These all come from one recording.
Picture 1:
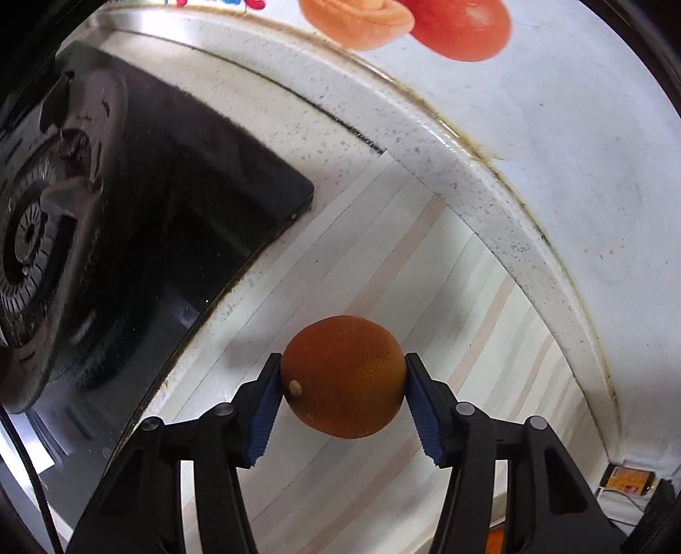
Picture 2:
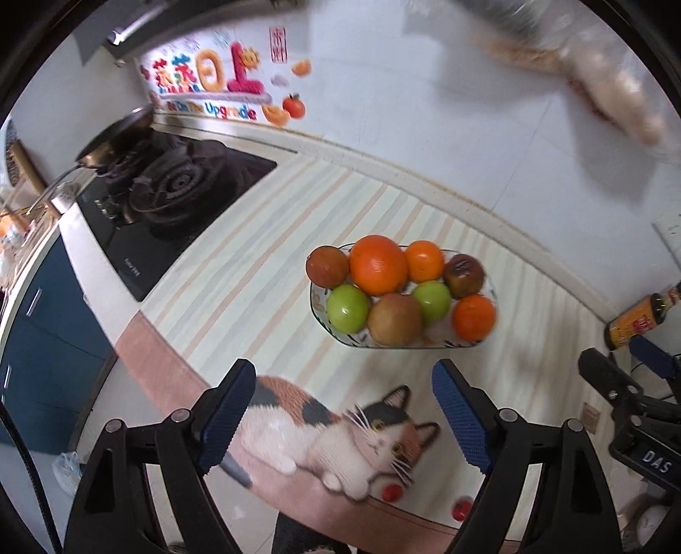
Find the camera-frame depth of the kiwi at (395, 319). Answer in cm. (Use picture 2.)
28.9 centimeters
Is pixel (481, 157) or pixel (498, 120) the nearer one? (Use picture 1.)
pixel (498, 120)
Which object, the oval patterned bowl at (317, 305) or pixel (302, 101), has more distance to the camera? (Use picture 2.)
pixel (302, 101)
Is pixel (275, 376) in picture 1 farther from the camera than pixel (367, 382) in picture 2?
no
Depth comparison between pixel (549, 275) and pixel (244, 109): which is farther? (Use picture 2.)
pixel (244, 109)
